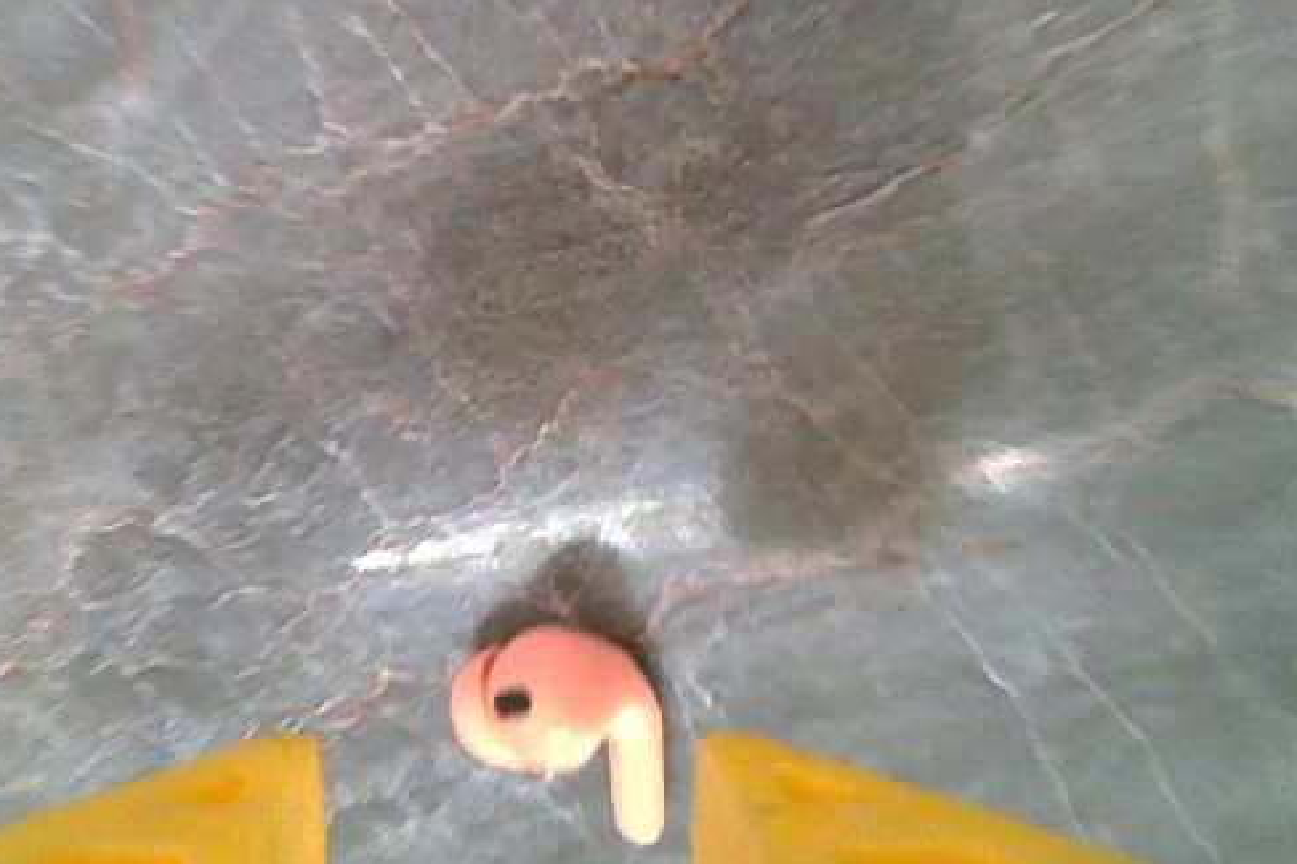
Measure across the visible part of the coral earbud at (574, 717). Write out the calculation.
True span ≈ 2.5 cm
Endpoints: (471, 663), (662, 763)
Apparent span = √((662 - 471)² + (763 - 663)²) = 216 px
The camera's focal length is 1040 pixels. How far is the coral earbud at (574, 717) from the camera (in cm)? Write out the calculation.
Distance from the camera = focal length · true span / apparent span = 1040 · 2.5 / 216 = 12.0 cm
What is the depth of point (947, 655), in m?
0.110
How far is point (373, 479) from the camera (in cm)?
11.7
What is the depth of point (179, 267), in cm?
11.1
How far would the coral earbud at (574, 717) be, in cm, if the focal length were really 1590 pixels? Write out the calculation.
Distance from the camera = focal length · true span / apparent span = 1590 · 2.5 / 216 = 18.4 cm
